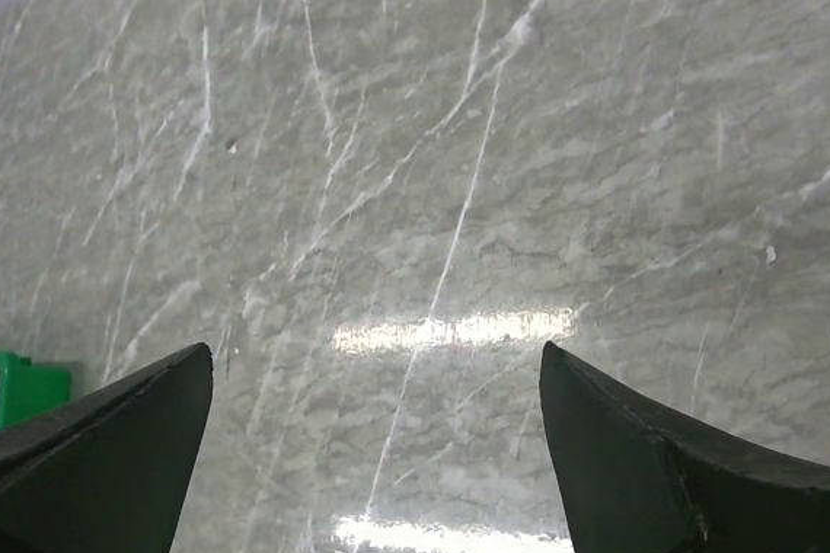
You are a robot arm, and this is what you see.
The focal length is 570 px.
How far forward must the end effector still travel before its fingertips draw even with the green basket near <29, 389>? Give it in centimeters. 15.3
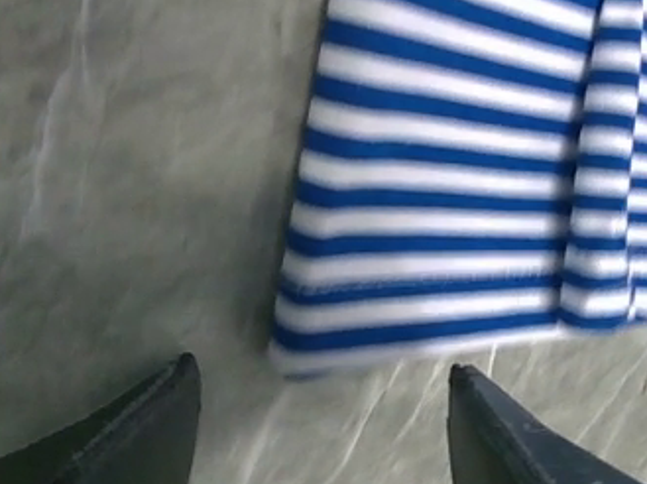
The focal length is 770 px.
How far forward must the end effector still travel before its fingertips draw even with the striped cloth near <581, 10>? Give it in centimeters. 7.4
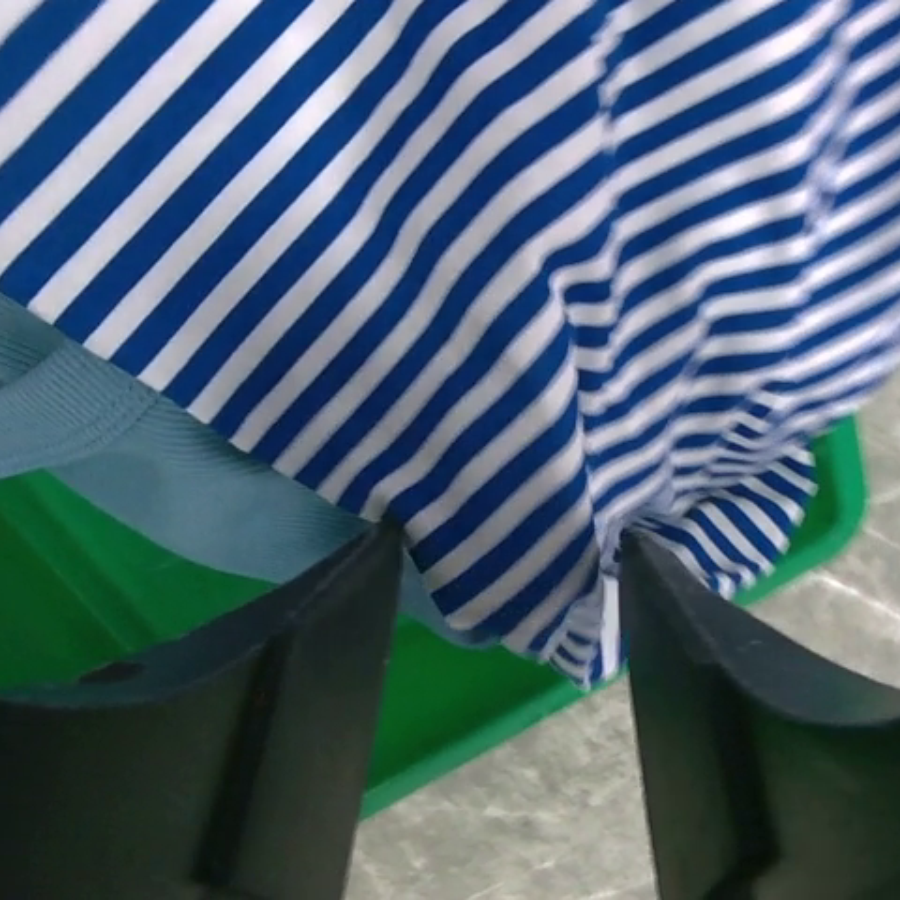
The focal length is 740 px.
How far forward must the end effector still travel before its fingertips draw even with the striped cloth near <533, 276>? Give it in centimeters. 2.9
